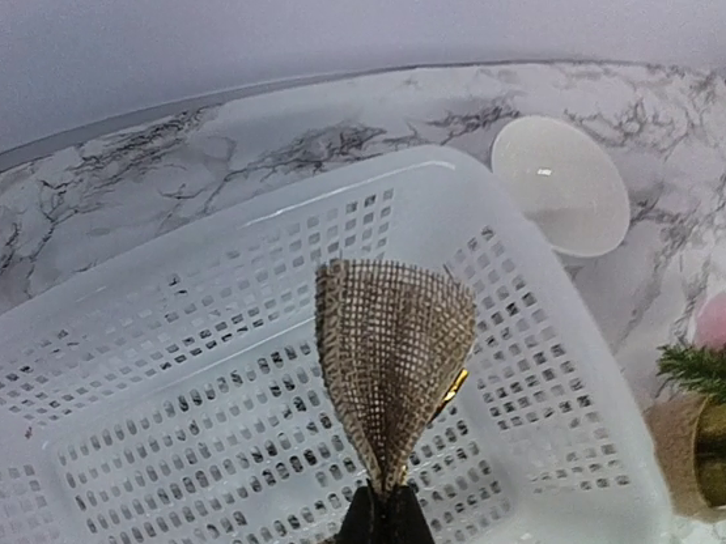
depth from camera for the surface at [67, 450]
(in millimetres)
225 millimetres.
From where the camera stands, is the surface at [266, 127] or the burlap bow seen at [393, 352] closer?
The burlap bow seen at [393, 352].
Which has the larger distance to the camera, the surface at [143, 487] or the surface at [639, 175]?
The surface at [639, 175].
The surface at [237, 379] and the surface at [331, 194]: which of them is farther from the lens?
The surface at [237, 379].
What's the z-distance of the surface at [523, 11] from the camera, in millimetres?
359 millimetres.
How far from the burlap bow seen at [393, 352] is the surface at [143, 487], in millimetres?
229 millimetres.
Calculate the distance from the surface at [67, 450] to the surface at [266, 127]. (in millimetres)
279 millimetres.
